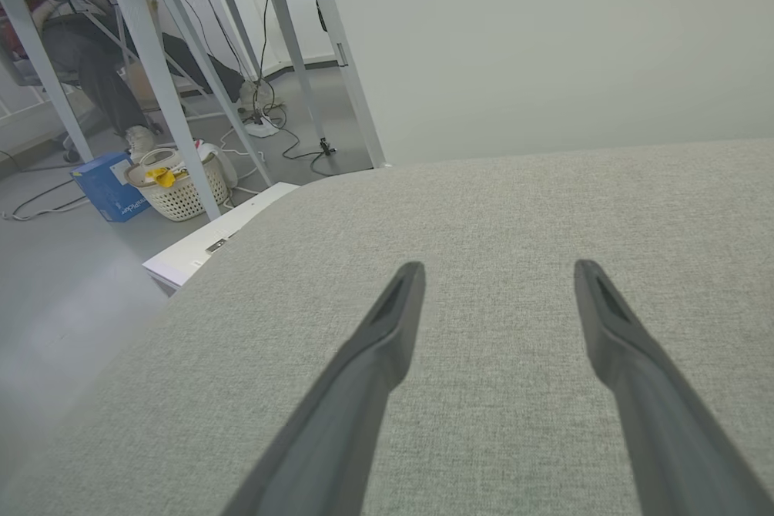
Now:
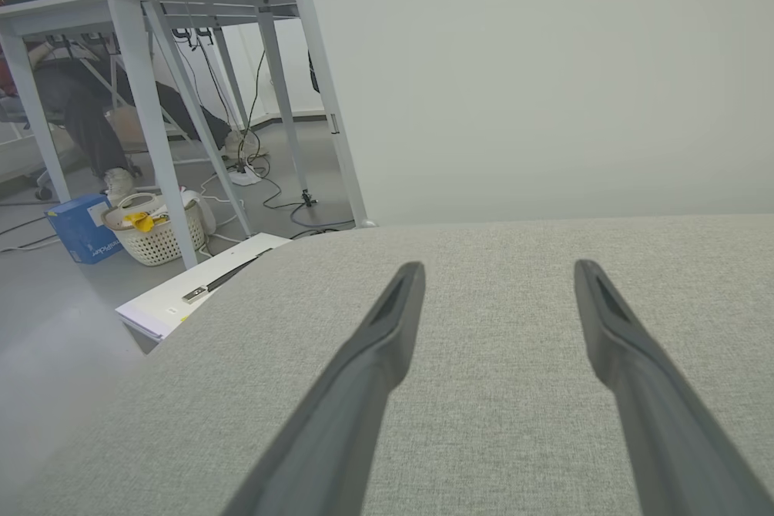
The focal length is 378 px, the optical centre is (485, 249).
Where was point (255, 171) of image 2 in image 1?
[272, 122]
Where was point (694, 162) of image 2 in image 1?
[757, 77]
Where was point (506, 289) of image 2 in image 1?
[545, 226]
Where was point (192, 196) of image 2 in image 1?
[211, 150]
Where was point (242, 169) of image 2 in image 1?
[259, 120]
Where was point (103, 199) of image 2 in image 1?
[125, 157]
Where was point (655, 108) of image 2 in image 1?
[714, 11]
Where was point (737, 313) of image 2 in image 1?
out of view
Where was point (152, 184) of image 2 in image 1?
[171, 140]
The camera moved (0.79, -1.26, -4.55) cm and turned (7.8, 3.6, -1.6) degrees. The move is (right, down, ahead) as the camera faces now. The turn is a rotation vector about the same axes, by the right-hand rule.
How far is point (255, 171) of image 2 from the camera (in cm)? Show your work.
Same point in image 1: (272, 122)
Lens distortion: small
Corrected for the turn = (272, 122) rotated by (-7.8, -3.6, 1.6) degrees = (251, 167)
Parallax in x = 251 - 255 = -4 px, too small to triangulate
Depth by eye: about 178.8 cm
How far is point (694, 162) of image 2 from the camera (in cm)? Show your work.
Same point in image 1: (757, 77)
Lens distortion: too large to triangulate
Depth by eye: about 55.5 cm
